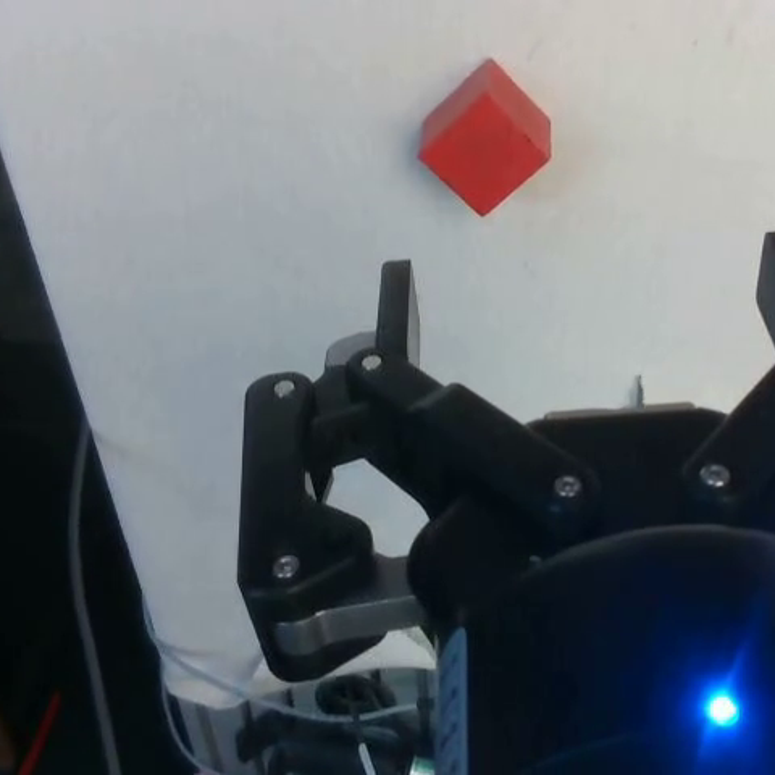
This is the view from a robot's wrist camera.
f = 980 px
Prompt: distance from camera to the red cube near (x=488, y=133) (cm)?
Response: 48.9cm

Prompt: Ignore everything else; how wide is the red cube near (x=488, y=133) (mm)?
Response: 63mm

